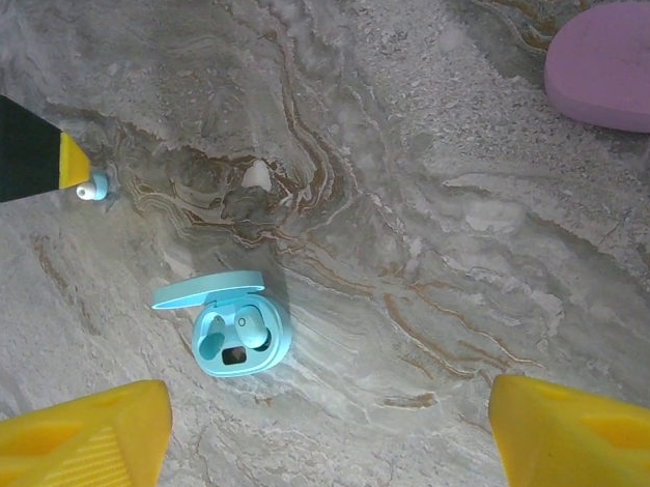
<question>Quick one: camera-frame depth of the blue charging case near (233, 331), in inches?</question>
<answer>~8.4 in</answer>
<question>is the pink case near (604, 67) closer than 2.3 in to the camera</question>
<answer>No</answer>
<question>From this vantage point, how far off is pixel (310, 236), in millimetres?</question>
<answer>~221 mm</answer>
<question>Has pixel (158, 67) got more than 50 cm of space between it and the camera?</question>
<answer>No</answer>
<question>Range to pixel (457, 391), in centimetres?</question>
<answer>~17.7 cm</answer>
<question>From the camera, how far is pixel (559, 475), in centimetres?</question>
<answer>~6.8 cm</answer>
